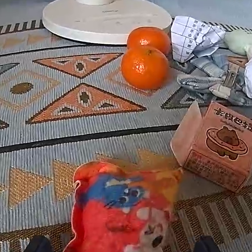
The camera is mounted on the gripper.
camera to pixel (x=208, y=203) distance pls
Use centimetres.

I'd say 14.5 cm.

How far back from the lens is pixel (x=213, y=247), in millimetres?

It's 93 mm away.

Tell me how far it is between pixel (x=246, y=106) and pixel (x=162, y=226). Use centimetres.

Best guess: 16.3 cm.

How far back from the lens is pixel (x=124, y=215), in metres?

0.106 m from the camera.

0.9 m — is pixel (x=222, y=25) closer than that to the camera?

Yes

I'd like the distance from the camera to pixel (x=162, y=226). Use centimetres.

It's 10.4 cm away.

